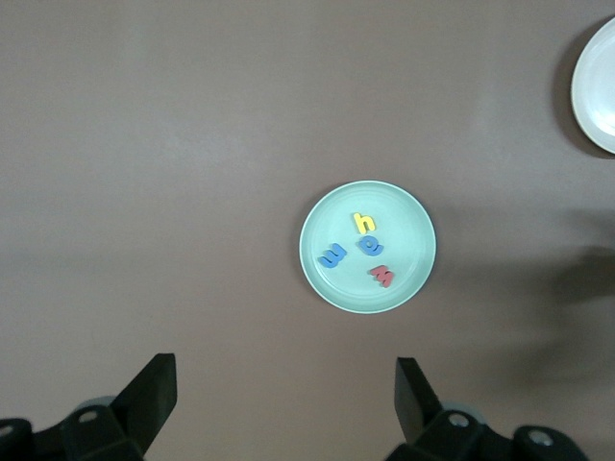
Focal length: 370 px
How far does the camera sit from the spot at <517, 273> (millimeters)?
573 millimeters

How far does the camera sit from the spot at <507, 251> (millimeters)?
568 millimeters

How far does the camera sit from the spot at <253, 186> (millimeters)?
565 millimeters

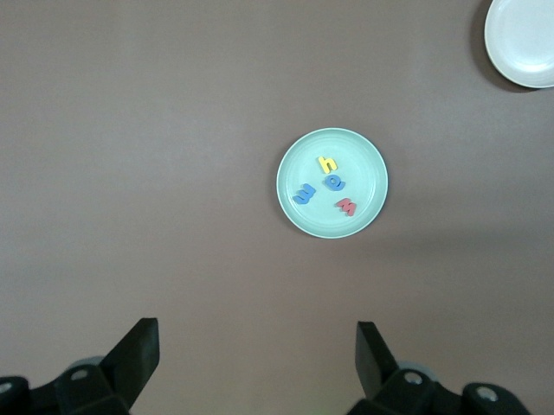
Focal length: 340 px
How far does the camera sit from the spot at <382, 32> (millimeters)?
591 millimeters

How far does the camera sit from the spot at <372, 181> (millimeters)?
616 millimeters

How far does the camera sit from the spot at <523, 360> (millimeters)?
659 millimeters

